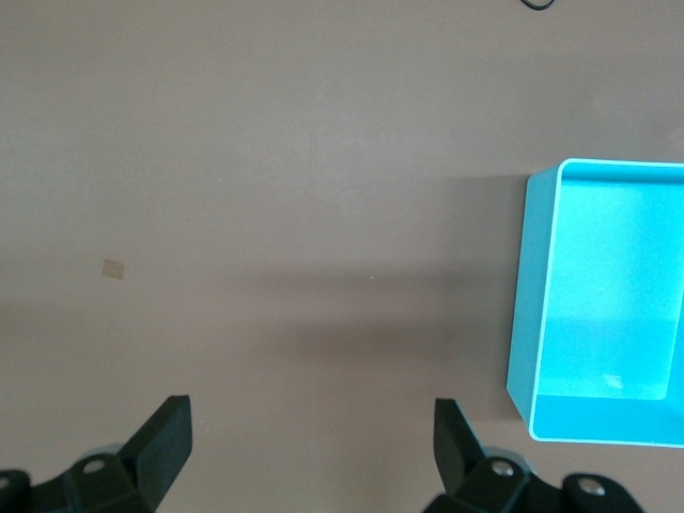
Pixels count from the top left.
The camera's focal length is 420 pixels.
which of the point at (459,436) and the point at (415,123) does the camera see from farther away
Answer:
The point at (415,123), I'd say.
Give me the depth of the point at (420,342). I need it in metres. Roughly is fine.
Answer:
Looks like 0.56 m.
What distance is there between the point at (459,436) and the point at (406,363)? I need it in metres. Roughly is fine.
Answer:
It's about 0.46 m.
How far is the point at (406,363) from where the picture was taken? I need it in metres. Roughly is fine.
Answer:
0.57 m.
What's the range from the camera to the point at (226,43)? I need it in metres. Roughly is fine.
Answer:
I'd say 0.52 m.
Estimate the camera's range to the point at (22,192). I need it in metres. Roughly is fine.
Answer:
Around 0.55 m.
